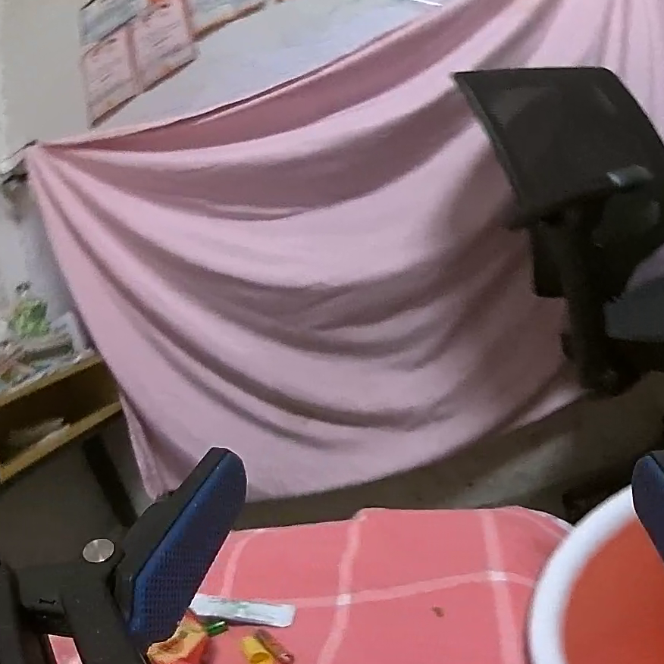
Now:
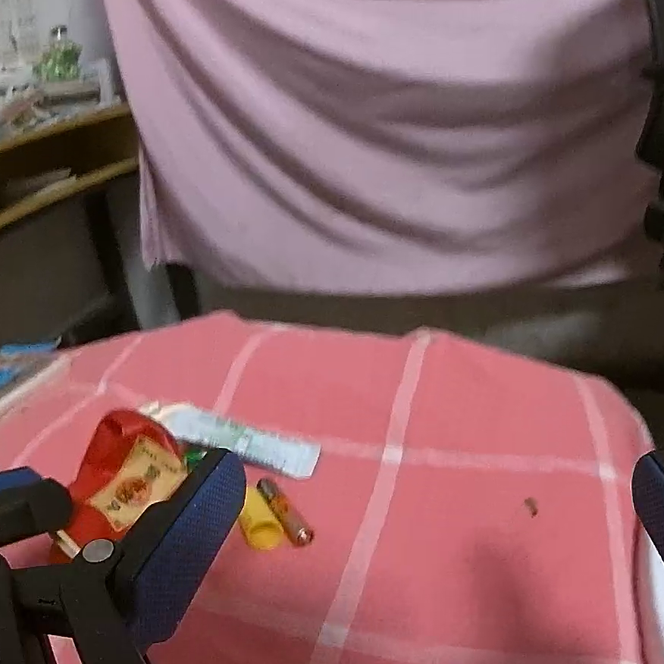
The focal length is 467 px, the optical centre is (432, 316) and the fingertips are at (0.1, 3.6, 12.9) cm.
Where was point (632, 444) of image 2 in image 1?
[536, 545]
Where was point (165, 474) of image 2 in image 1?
[191, 634]
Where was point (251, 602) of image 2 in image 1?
out of view
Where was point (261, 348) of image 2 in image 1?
[247, 547]
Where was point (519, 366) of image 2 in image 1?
[434, 520]
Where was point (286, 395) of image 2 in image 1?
[268, 576]
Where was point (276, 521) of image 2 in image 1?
[266, 651]
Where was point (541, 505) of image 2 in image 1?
[446, 610]
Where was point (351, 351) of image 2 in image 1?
[310, 537]
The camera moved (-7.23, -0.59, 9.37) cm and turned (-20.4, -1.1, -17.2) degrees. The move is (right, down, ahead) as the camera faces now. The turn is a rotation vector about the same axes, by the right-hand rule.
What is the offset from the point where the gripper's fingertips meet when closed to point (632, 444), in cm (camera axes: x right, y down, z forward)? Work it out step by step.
In image 1: (536, 545)
Lens distortion: too large to triangulate
Depth by eye: about 24.0 cm
Right of the camera: about 11.3 cm
Down from the camera: about 7.2 cm
From the fingertips = (right, down, depth) - fingertips = (11.3, 7.2, 24.0) - (0.1, 3.6, 12.9) = (11.2, 3.6, 11.1) cm
Between the fingers? no
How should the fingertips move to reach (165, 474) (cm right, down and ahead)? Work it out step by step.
In image 1: (191, 634)
Lens distortion: too large to triangulate
Depth by eye: about 15.0 cm
Right of the camera: about -10.2 cm
Down from the camera: about 6.0 cm
From the fingertips = (right, down, depth) - fingertips = (-10.2, 6.0, 15.0) - (0.1, 3.6, 12.9) = (-10.3, 2.4, 2.1) cm
Between the fingers? no
